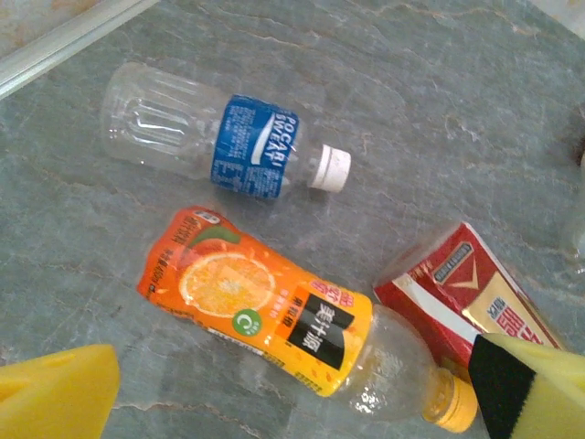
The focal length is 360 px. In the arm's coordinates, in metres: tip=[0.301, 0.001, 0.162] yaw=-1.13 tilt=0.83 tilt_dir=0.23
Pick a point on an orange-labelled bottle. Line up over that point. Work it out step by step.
Orange-labelled bottle: pixel (274, 315)
Spot straight below the gripper: (249, 352)
Gap right in the picture: about 0.011 m
Gap up in the picture: about 0.018 m
Picture right, in the arm's axes = (cos(yaw), sin(yaw)) = (cos(-1.13), sin(-1.13)) = (0.427, -0.904)
Picture up, in the arm's axes = (-sin(yaw), cos(yaw)) = (0.904, 0.427)
Move = gap right * picture right + gap up * picture up = 0.011 * (0.427, -0.904) + 0.018 * (0.904, 0.427) = (0.021, -0.002) m
Target = tip + move = (0.301, 0.001) + (0.021, -0.002) = (0.322, -0.001) m
Distance to move = sqrt(0.021^2 + (-0.002)^2) = 0.021 m
Lined up to begin with (within 0.02 m)? 0.021 >= 0.02, so no
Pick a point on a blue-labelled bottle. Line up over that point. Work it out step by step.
Blue-labelled bottle: pixel (219, 146)
Spot straight below the gripper: (249, 352)
Gap right in the picture: about -0.024 m
Gap up in the picture: about 0.118 m
Picture right, in the arm's axes = (cos(yaw), sin(yaw)) = (cos(-1.13), sin(-1.13)) = (0.427, -0.904)
Picture up, in the arm's axes = (-sin(yaw), cos(yaw)) = (0.904, 0.427)
Move = gap right * picture right + gap up * picture up = -0.024 * (0.427, -0.904) + 0.118 * (0.904, 0.427) = (0.096, 0.072) m
Target = tip + move = (0.301, 0.001) + (0.096, 0.072) = (0.397, 0.073) m
Distance to move = sqrt(0.096^2 + 0.072^2) = 0.120 m
Lined up to begin with (within 0.02 m)? 0.120 >= 0.02, so no
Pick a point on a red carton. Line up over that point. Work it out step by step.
Red carton: pixel (457, 283)
Spot straight below the gripper: (249, 352)
Gap right in the picture: about 0.117 m
Gap up in the picture: about 0.037 m
Picture right, in the arm's axes = (cos(yaw), sin(yaw)) = (cos(-1.13), sin(-1.13)) = (0.427, -0.904)
Picture up, in the arm's axes = (-sin(yaw), cos(yaw)) = (0.904, 0.427)
Move = gap right * picture right + gap up * picture up = 0.117 * (0.427, -0.904) + 0.037 * (0.904, 0.427) = (0.083, -0.090) m
Target = tip + move = (0.301, 0.001) + (0.083, -0.090) = (0.384, -0.089) m
Distance to move = sqrt(0.083^2 + (-0.090)^2) = 0.122 m
Lined up to begin with (within 0.02 m)? 0.122 >= 0.02, so no
